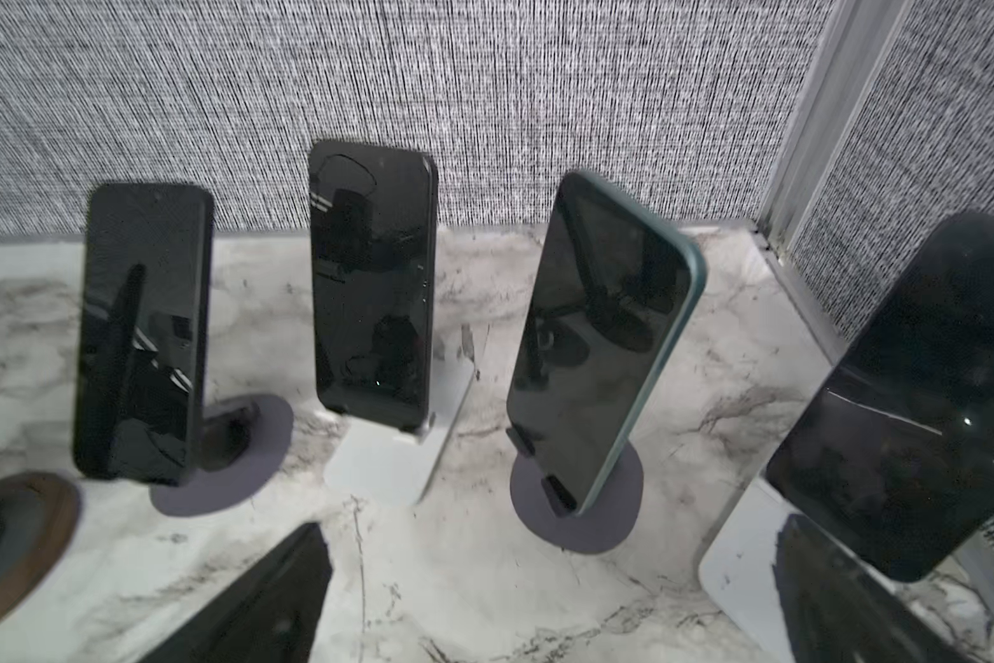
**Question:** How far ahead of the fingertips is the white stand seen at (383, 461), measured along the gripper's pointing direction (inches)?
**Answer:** Approximately 5.5 inches.

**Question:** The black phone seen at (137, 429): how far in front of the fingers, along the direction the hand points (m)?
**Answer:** 0.110 meters.

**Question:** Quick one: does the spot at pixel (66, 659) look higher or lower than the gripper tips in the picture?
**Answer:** The spot at pixel (66, 659) is lower in the picture.

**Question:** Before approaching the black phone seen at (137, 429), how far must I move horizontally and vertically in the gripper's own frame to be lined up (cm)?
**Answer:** To center the black phone seen at (137, 429) on the tool axis, the gripper moves 20.4 centimeters to the left and 6.7 centimeters down.

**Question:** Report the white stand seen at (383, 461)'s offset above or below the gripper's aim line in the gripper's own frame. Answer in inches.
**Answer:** For the arm to point straight at the white stand seen at (383, 461), its up/down shift in the tool frame is 4.7 inches down.

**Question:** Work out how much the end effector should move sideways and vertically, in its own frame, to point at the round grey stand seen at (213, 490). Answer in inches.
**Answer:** Go 7.9 inches to the left and 5.2 inches down.

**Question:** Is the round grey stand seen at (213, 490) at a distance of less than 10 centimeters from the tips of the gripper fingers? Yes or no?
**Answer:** No.

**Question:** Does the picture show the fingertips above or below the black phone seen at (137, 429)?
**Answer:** The fingertips appear below the black phone seen at (137, 429) in the picture.

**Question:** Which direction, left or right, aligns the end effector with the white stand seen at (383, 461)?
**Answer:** My answer: left.

